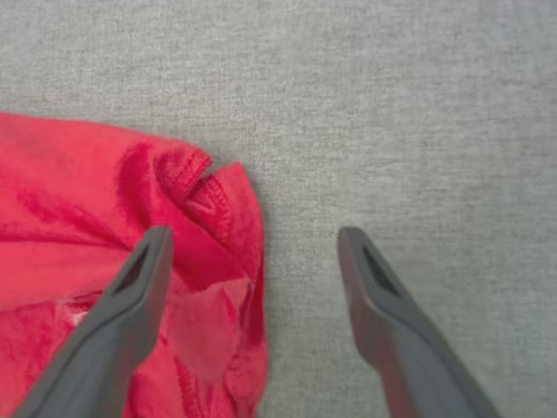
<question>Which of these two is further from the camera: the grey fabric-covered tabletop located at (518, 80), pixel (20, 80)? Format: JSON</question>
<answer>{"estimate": "pixel (20, 80)"}</answer>
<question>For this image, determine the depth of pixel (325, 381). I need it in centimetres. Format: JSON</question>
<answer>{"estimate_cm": 14.9}</answer>
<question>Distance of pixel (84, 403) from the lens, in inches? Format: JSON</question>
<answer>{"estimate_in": 2.4}</answer>
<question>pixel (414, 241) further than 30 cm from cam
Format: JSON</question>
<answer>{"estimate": false}</answer>
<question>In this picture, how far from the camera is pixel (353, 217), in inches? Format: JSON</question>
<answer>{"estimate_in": 6.0}</answer>
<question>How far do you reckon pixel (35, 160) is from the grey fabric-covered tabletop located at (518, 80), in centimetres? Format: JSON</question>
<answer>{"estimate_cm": 17.9}</answer>
